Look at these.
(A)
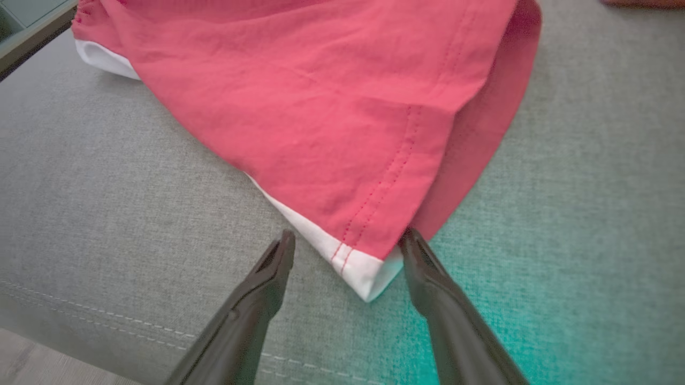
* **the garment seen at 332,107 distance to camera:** 120 mm
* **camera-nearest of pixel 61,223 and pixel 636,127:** Pixel 636,127
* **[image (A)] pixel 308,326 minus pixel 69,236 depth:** -39 mm
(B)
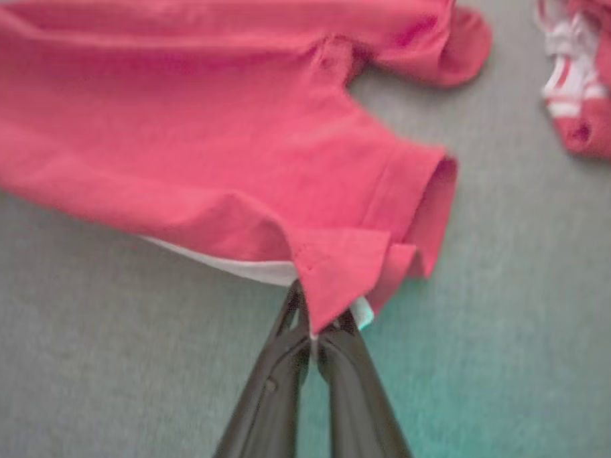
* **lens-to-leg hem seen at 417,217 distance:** 137 mm
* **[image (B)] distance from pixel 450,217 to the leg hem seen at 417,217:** 20 mm
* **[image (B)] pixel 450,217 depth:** 146 mm
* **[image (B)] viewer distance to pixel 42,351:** 136 mm
